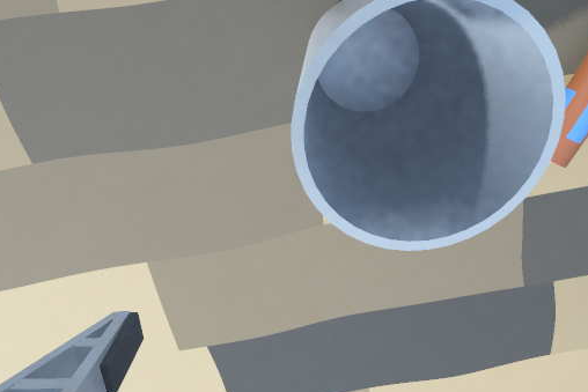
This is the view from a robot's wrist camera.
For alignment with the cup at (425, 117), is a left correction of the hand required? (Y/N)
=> N
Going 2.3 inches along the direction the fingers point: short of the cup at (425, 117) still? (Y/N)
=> Y
